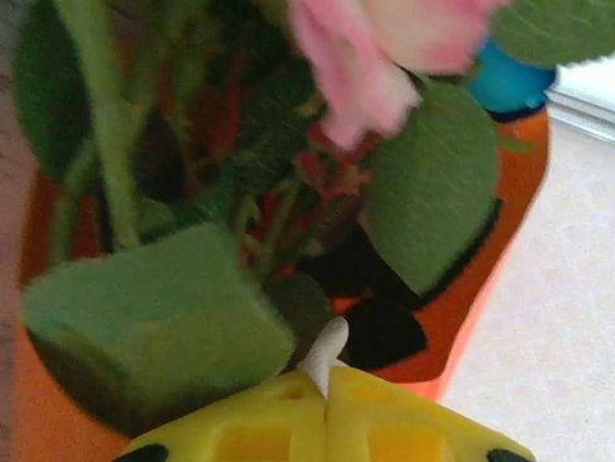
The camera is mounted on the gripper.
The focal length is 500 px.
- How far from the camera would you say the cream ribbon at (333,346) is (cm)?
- about 9.0 centimetres
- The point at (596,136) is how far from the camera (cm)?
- about 65.8 centimetres
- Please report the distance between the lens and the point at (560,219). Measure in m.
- about 0.680 metres
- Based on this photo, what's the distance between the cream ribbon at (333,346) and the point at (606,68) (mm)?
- about 574 millimetres
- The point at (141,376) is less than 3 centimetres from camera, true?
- no
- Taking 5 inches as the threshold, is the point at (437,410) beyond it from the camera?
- no
